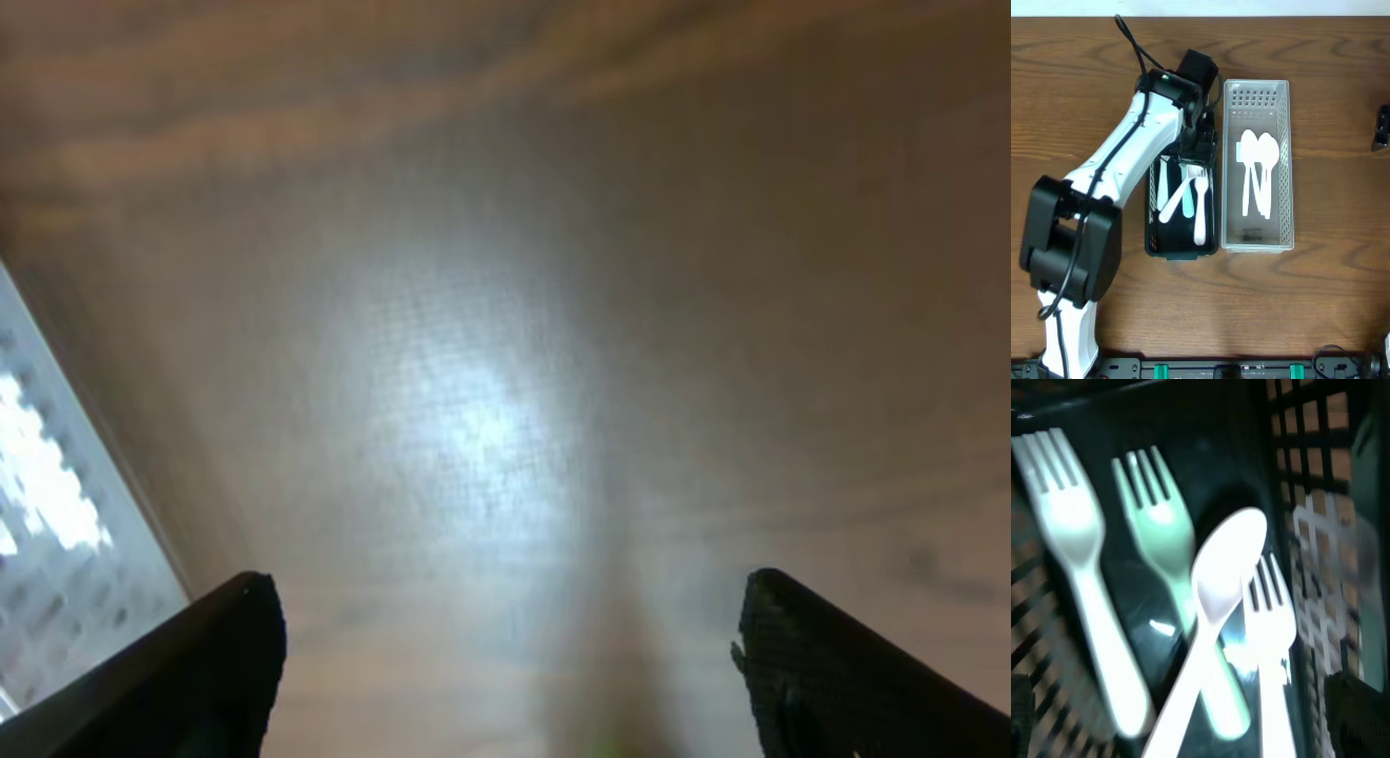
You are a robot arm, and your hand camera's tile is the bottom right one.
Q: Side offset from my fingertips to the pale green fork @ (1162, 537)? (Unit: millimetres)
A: 15 mm left
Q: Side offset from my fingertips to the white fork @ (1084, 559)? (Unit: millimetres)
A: 49 mm left
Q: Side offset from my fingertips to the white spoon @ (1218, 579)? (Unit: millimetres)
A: 11 mm right
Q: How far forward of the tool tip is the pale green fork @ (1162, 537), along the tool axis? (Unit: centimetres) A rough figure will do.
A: around 7 cm
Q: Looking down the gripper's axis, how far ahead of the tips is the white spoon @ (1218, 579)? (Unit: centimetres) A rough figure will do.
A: around 6 cm
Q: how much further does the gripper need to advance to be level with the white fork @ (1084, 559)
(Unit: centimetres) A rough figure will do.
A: around 7 cm
